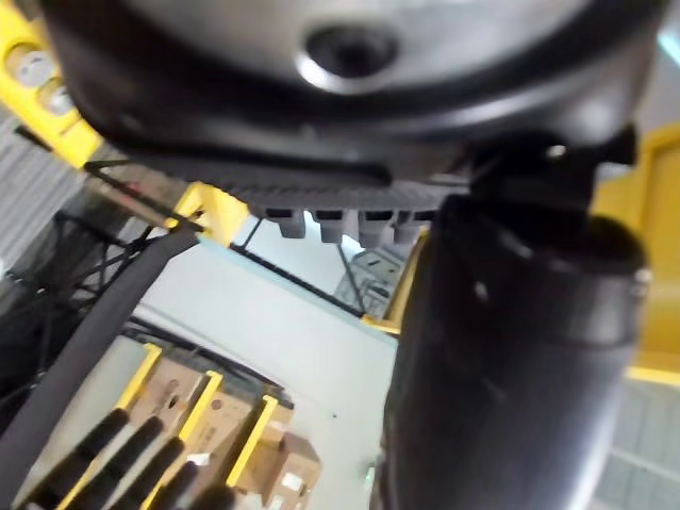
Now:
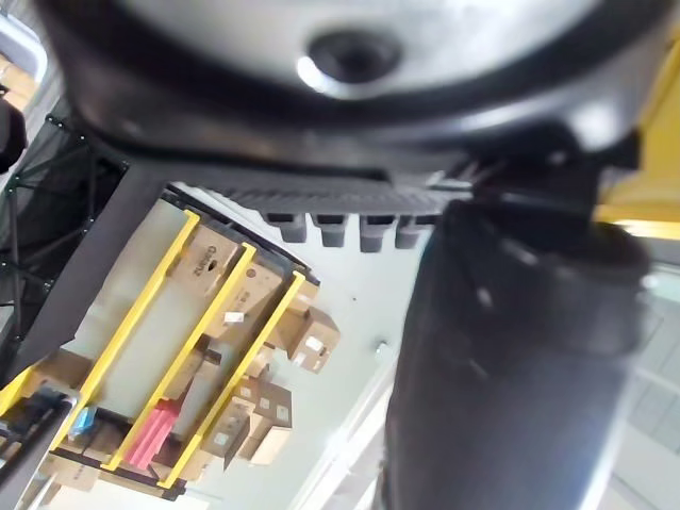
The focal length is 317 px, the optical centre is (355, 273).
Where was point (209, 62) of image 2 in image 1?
on the gripper
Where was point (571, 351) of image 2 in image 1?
moved
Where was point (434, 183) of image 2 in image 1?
on the gripper
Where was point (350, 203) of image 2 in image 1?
on the gripper
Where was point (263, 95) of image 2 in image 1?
on the gripper
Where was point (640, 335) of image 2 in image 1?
on the gripper
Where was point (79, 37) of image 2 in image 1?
on the gripper
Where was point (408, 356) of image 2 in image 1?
on the gripper
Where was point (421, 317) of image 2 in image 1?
on the gripper
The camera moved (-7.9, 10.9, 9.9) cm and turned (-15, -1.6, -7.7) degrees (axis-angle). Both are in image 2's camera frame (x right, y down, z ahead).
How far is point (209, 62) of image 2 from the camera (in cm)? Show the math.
In image 1: it moves with the camera, so can't triangulate
Depth ≈ 4.3 cm
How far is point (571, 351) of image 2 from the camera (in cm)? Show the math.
In image 1: it moved, so can't triangulate
Depth ≈ 4.8 cm
